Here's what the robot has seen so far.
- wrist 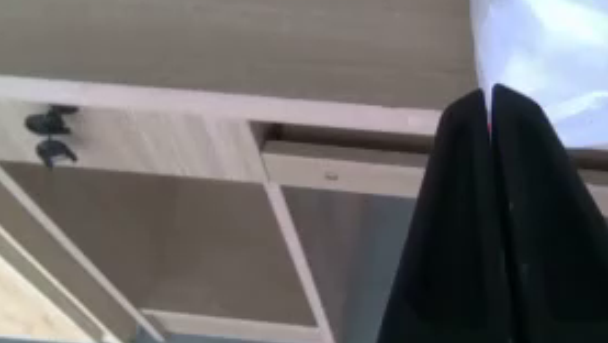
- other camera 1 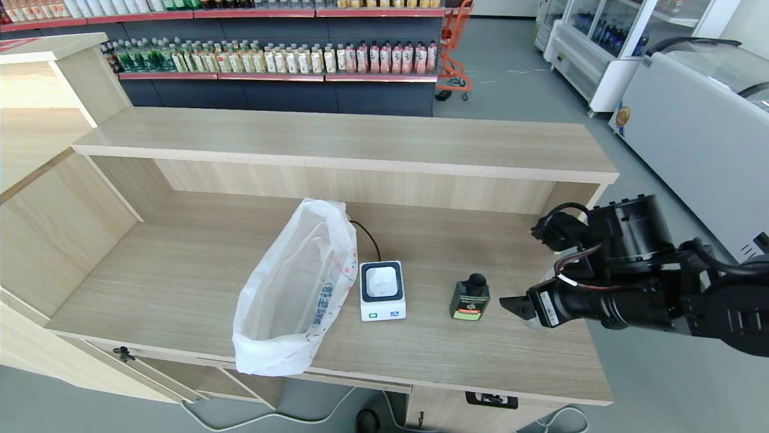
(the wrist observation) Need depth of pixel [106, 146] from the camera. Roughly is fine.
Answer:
0.62 metres
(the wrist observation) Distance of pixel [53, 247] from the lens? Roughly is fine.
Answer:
0.90 metres
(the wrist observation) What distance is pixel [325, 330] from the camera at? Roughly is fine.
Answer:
1.00 metres
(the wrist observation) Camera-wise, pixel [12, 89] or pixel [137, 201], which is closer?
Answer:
pixel [12, 89]
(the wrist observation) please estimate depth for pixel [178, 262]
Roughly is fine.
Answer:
1.11 metres
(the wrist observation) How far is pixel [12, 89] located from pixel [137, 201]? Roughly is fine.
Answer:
0.49 metres
